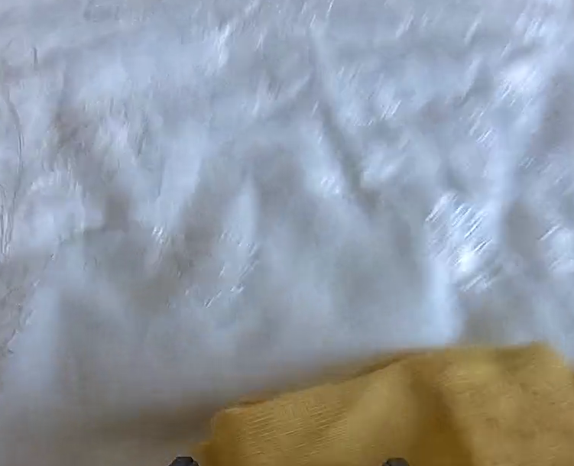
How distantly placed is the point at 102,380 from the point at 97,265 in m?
0.046

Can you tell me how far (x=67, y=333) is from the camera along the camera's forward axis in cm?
17.7

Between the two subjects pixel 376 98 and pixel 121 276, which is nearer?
pixel 121 276

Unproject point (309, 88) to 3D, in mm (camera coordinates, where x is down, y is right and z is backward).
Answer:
(-75, 12, -291)

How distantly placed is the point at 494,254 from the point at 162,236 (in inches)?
5.49

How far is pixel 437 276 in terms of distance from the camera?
22.3 cm

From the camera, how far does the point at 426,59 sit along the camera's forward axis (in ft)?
1.110

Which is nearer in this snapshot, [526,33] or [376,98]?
[376,98]

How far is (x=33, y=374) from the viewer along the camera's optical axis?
0.165 meters

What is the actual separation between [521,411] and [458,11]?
0.336 m

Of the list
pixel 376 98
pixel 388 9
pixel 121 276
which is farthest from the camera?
pixel 388 9

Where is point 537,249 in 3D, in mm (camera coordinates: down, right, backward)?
(4, 115, -247)

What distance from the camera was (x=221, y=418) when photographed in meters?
0.147

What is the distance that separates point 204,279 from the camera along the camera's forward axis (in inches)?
7.92

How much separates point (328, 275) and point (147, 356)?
0.074 meters

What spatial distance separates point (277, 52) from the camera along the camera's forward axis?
12.19 inches

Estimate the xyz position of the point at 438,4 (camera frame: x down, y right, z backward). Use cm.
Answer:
(-17.9, 11.3, -40.5)

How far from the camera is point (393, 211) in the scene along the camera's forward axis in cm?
24.4

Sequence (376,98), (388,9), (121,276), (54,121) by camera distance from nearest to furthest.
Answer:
(121,276)
(54,121)
(376,98)
(388,9)

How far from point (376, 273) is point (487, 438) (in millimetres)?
81

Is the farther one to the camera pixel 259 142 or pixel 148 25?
pixel 148 25

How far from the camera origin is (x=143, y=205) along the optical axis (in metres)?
0.220

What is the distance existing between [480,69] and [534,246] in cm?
14.9
